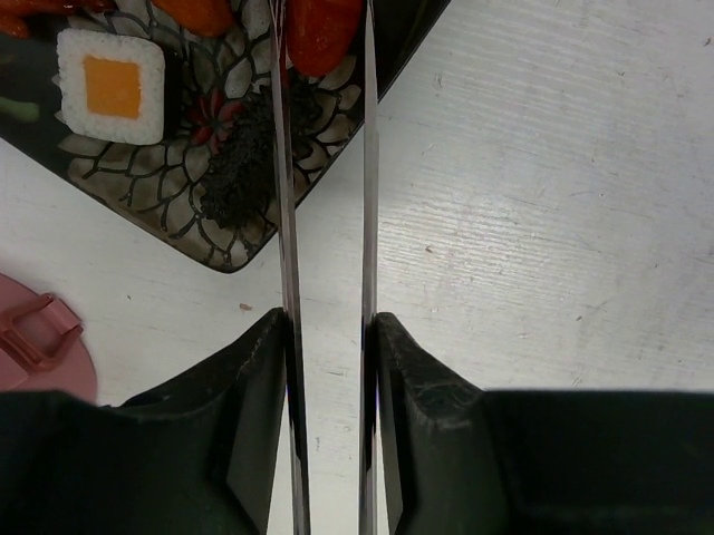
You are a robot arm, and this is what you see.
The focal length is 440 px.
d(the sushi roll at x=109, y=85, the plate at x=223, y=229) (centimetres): 7.3
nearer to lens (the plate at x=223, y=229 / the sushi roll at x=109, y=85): sushi roll
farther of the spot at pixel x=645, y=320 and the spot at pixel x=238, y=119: spot at pixel x=645, y=320
